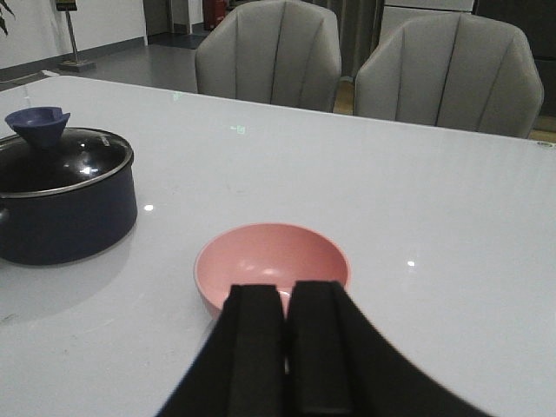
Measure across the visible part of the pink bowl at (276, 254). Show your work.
Physical span ≈ 13.2 cm
Edges: (194, 273), (347, 261)
Apparent span = sqrt((347 - 194)^2 + (273 - 261)^2) = 153 px
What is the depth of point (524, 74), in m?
1.071
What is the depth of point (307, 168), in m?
0.669
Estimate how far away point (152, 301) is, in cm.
40.3
